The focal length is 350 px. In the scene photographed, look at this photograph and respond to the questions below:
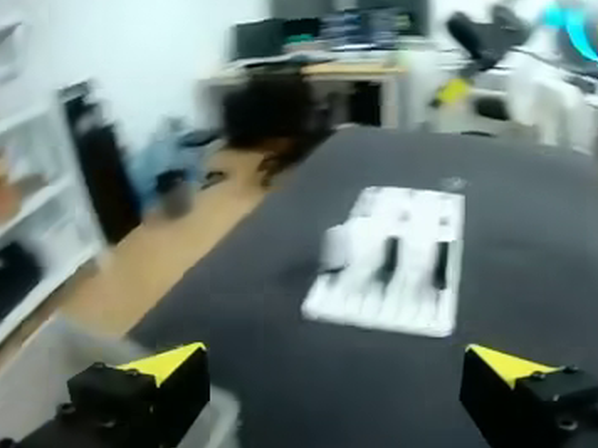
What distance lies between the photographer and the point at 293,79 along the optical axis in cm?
199.3

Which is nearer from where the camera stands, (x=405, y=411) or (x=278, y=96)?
(x=405, y=411)

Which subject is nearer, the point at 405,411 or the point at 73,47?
the point at 405,411

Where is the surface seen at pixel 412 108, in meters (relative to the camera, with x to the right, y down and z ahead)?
(0.949, -0.990, 2.782)

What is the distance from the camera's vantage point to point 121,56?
2086 millimetres

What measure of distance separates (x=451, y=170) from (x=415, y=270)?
0.337 m

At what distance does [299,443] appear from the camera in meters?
0.246

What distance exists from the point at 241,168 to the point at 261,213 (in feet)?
7.618

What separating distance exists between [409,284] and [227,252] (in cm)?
25.6

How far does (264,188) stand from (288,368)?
7.151 ft

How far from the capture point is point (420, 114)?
2.768 metres

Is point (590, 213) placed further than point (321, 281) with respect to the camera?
Yes

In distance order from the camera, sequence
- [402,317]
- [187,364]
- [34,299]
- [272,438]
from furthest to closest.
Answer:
[34,299]
[402,317]
[272,438]
[187,364]

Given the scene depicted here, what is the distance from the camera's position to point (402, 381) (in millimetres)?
282

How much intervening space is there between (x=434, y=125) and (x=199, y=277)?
2774 mm

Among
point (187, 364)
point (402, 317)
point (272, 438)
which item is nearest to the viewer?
point (187, 364)

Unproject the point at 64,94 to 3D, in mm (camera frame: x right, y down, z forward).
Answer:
(-1435, -762, 1689)

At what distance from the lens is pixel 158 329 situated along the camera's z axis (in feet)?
1.242

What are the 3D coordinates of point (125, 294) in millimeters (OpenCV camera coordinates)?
(-896, 358, 1634)

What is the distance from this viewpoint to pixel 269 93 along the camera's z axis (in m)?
2.117

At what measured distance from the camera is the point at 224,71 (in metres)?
2.939

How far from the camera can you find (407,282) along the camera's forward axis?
1.254 feet

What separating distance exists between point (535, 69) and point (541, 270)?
114.2cm
